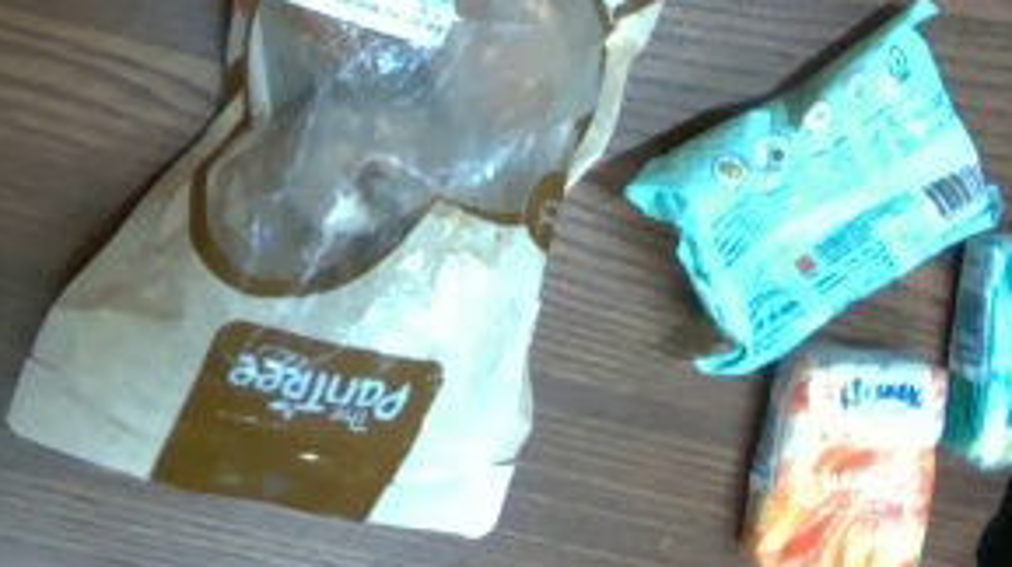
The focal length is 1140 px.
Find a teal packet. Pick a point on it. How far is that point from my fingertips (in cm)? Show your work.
Where the fingertips would meet: pixel (424, 521), depth: about 9.5 cm
Teal packet: pixel (824, 190), depth: about 35.2 cm
Ahead = object depth - fingertip depth = 35.2 - 9.5 = 25.7 cm
Right of the fingertips: about 12.1 cm
Down from the fingertips: about -1.1 cm
Straight-line distance = sqrt(ahead^2 + right^2 + down^2) = sqrt(25.7^2 + 12.1^2 + (-1.1)^2) = 28.4 cm
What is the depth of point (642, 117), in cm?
36.7
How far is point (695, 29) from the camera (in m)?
0.37
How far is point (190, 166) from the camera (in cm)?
32.4
